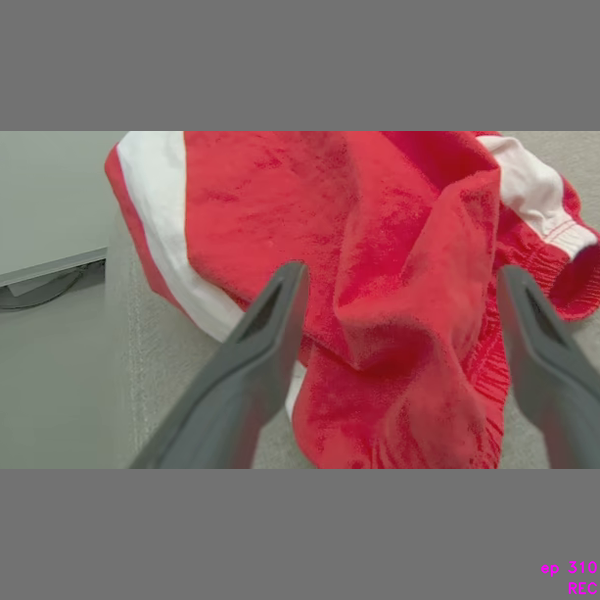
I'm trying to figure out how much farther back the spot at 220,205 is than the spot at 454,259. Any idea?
2.9 in
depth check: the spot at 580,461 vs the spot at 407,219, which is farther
the spot at 407,219
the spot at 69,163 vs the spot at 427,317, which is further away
the spot at 69,163
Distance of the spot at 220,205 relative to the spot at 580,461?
7.3 in
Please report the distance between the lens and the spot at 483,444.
6.0 in
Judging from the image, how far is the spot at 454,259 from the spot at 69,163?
27.5 in
